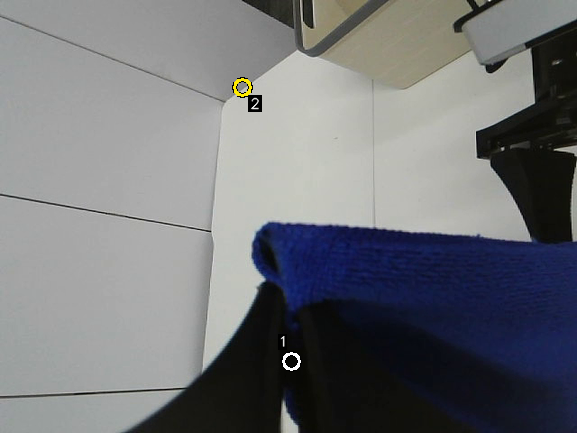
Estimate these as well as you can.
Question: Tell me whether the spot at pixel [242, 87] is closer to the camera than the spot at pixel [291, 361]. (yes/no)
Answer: No

